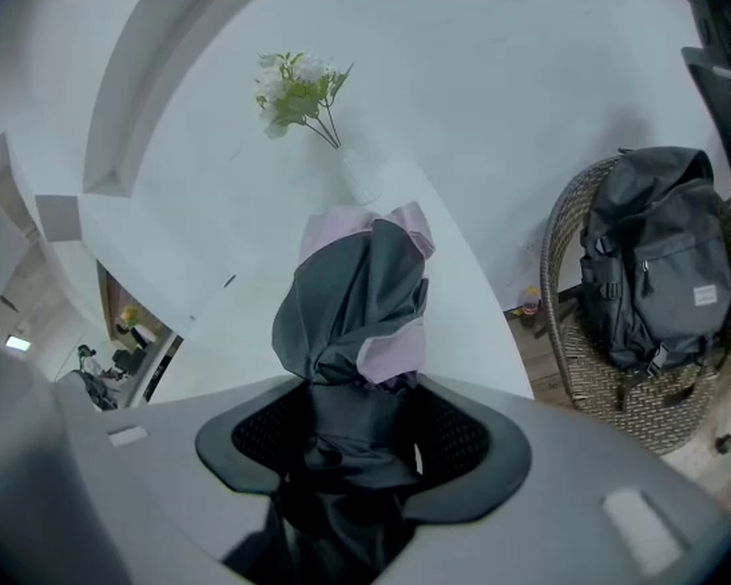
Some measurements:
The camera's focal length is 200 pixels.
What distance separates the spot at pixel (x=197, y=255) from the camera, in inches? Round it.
27 in.
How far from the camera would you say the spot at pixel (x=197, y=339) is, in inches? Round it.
17 in.
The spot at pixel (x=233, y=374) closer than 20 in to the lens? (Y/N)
Y.
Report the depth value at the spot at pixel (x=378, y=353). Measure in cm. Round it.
9 cm.
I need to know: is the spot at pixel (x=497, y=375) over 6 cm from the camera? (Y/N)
Y.
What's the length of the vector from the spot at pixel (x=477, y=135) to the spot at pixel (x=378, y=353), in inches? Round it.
20 in.
